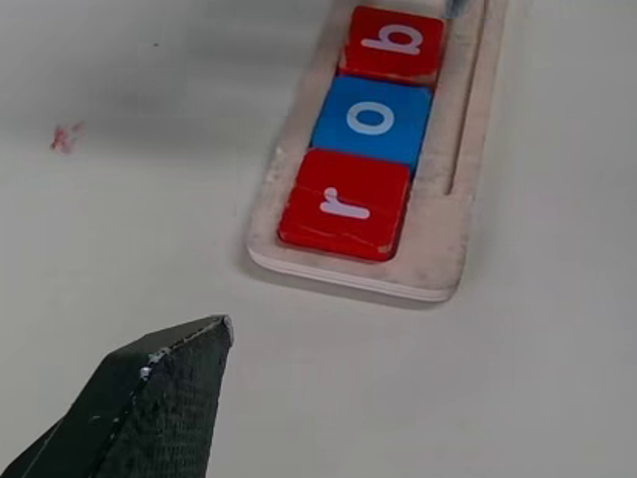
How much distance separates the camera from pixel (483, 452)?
13.6cm
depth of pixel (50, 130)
19.1cm
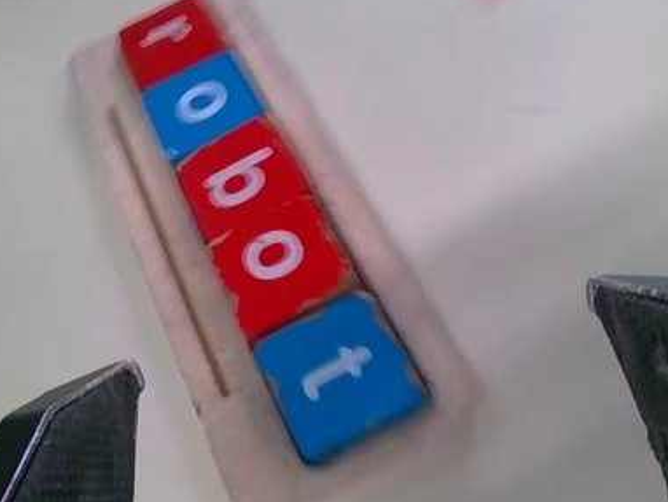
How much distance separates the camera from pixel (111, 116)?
20.5cm
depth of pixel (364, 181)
18.8cm
